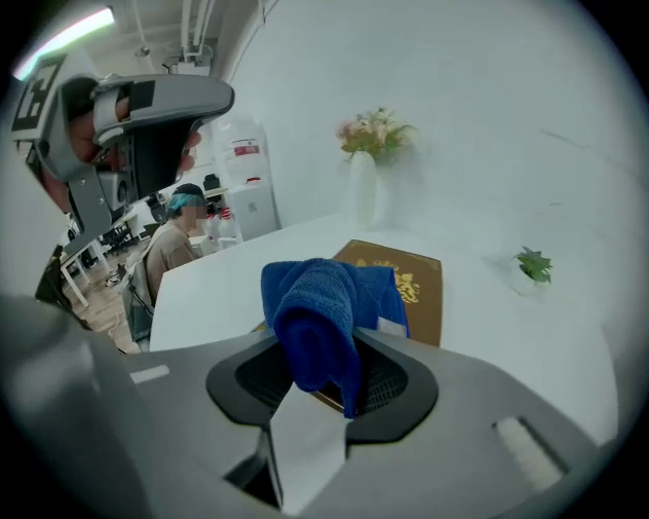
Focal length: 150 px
the blue cloth distance to camera: 8 centimeters
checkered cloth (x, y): Not visible
